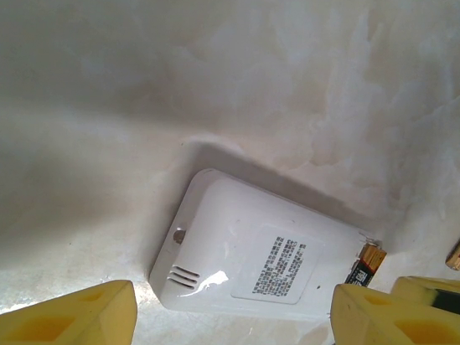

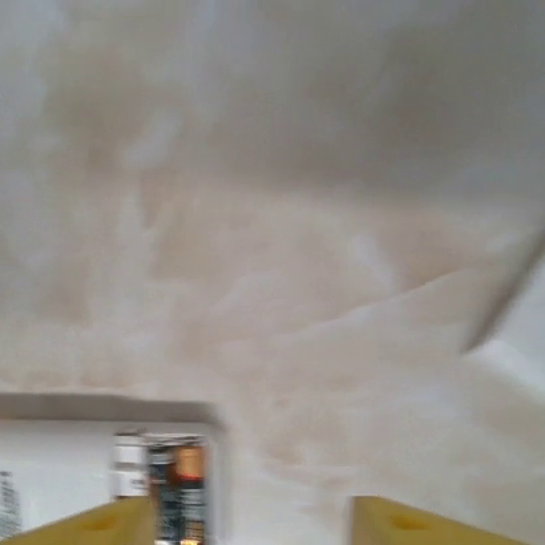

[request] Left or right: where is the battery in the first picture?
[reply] right
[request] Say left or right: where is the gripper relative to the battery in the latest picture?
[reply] right
